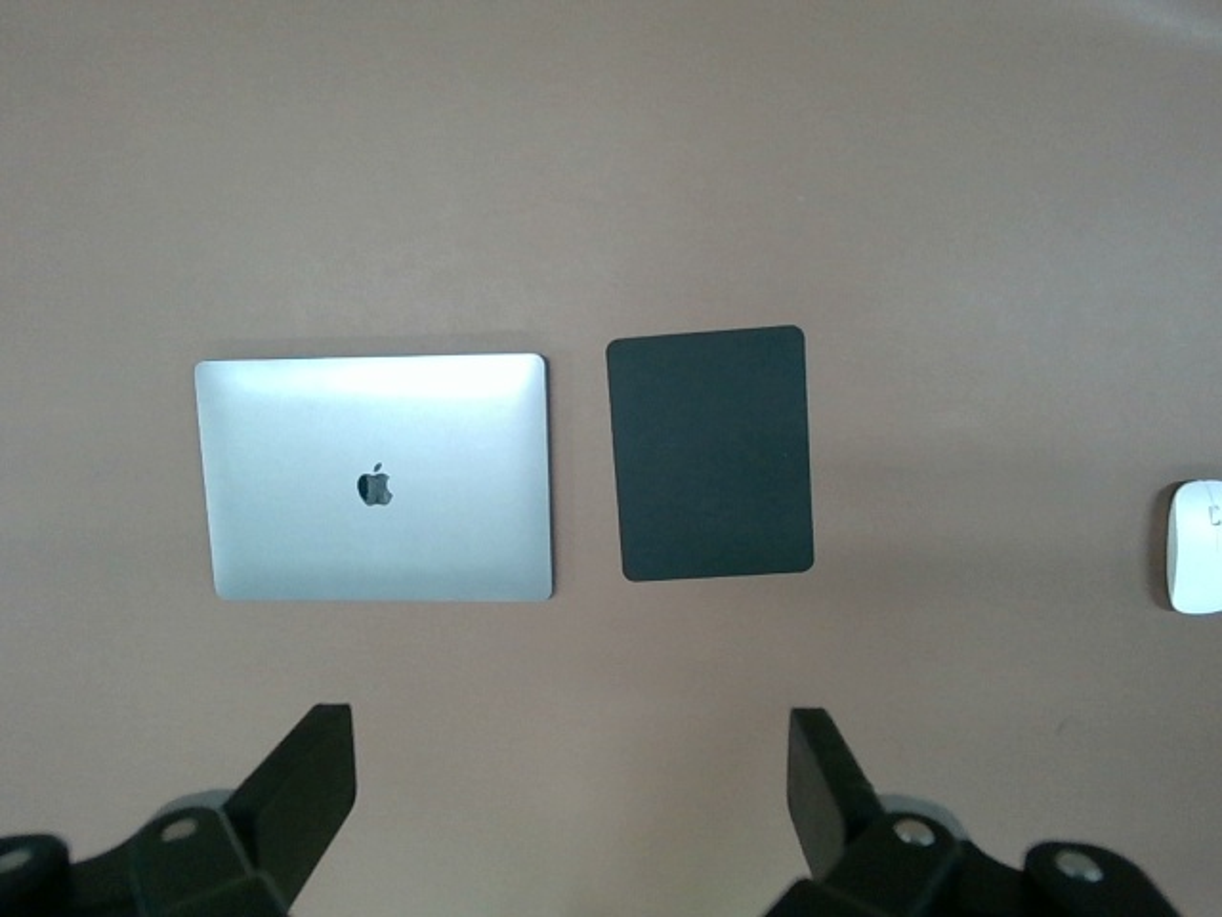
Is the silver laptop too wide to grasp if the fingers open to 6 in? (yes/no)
Yes.
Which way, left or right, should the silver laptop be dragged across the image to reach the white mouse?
Right.
